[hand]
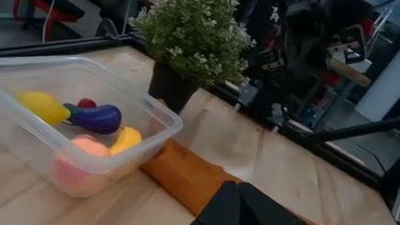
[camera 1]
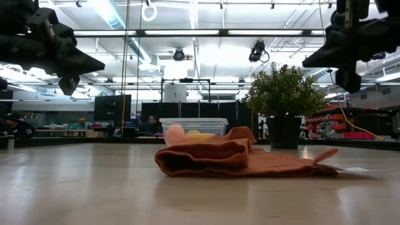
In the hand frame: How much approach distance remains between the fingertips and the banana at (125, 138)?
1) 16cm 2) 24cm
2)
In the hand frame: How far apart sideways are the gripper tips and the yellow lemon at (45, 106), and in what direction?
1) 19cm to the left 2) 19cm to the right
1)
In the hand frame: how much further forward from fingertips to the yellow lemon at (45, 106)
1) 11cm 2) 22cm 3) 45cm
2)
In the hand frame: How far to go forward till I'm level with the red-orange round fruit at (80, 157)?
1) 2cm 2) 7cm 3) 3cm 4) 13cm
4)
